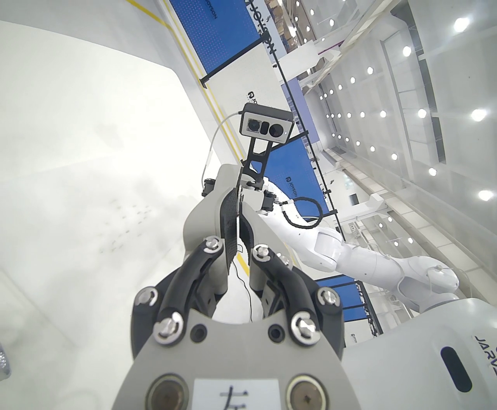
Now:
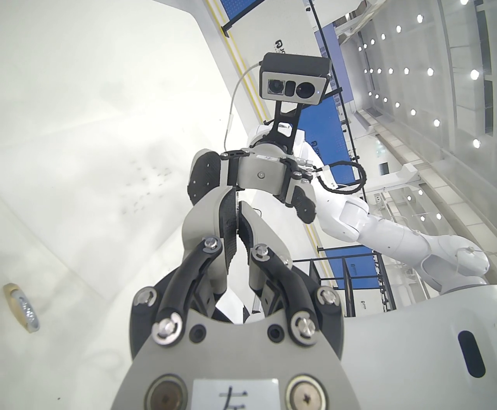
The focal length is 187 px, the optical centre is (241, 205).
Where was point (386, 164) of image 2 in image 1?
[355, 195]
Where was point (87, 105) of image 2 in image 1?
[72, 148]
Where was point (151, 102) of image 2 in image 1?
[134, 145]
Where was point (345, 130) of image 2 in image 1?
[315, 167]
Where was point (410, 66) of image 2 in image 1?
[366, 110]
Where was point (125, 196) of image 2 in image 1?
[103, 235]
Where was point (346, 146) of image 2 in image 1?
[317, 180]
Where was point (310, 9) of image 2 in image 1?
[276, 66]
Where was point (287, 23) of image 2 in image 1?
[257, 78]
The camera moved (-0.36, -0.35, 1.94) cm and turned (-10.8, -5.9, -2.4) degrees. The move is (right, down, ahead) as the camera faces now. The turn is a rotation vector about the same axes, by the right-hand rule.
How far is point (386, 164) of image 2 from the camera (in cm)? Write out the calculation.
Same point in image 1: (355, 195)
Lens distortion: too large to triangulate
Estimated depth ≈ 548.6 cm
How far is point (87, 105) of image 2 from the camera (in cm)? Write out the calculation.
Same point in image 1: (72, 148)
Lens distortion: too large to triangulate
Estimated depth ≈ 24.8 cm
